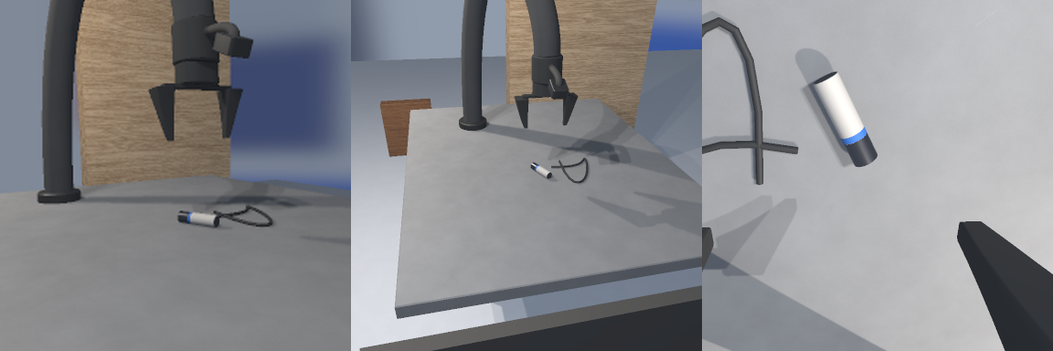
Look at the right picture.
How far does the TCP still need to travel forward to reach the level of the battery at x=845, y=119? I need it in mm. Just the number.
110
